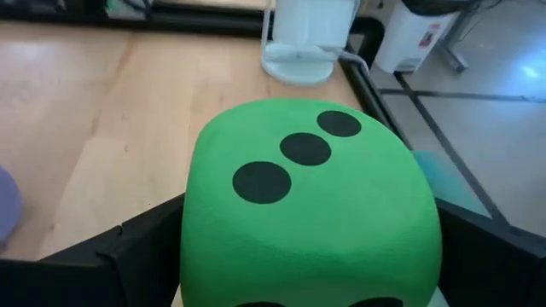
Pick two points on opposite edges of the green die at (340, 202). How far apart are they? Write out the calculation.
Actual size ≈ 7.1 cm
Edge pixels: (185, 202), (433, 202)
Size in pixels = 433 − 185 = 248 px
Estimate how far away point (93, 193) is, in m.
0.23
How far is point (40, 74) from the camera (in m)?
0.31
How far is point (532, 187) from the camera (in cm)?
146.6
